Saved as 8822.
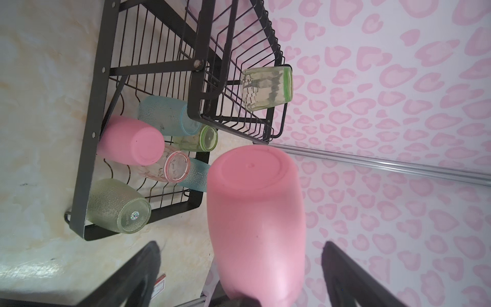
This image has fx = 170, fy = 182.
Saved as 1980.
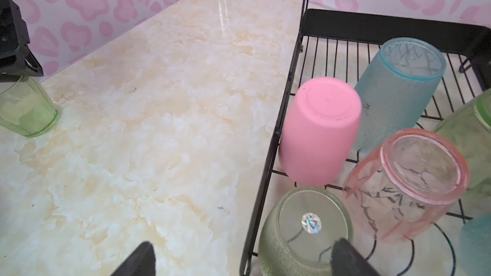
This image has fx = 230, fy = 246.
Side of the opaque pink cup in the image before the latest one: left.
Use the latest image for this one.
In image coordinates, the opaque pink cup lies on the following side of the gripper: right.
